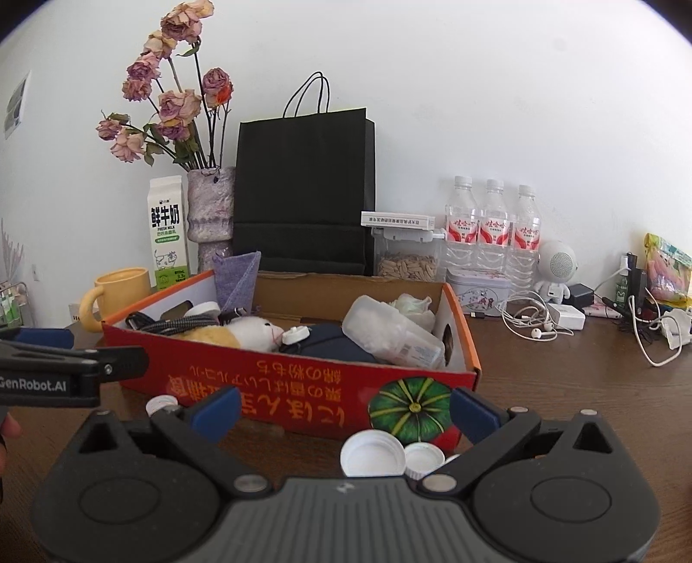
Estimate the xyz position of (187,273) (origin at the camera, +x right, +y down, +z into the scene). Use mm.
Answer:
(-323, -79, 591)

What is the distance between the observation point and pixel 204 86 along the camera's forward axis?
41.2cm

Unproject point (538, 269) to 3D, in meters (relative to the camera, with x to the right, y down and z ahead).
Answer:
(0.365, -0.082, 0.533)

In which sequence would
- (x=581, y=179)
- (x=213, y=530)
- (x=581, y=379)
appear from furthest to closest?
(x=581, y=179), (x=581, y=379), (x=213, y=530)

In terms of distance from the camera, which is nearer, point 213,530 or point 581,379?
point 213,530

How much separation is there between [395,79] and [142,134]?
1.677ft

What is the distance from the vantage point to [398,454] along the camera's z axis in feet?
0.618

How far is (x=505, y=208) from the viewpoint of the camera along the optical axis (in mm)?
524

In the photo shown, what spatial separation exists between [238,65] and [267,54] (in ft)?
0.256

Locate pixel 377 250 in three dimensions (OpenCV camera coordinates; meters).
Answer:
(0.053, -0.107, 0.550)

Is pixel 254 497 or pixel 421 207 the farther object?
pixel 421 207

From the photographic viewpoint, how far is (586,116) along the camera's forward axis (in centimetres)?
43.2

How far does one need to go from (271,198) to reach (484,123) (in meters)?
0.433

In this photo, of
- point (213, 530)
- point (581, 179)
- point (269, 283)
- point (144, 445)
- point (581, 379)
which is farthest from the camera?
point (581, 179)

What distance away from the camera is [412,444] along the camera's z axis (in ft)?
0.692

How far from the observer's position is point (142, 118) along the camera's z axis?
0.643m

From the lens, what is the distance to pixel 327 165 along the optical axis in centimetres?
49.6

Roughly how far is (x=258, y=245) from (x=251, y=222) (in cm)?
4.6

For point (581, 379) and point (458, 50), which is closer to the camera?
point (581, 379)

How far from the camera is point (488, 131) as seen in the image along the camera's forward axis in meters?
0.505

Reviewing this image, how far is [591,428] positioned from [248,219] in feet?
1.943

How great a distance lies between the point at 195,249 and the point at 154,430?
662 millimetres

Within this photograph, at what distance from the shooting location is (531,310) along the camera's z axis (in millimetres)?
489
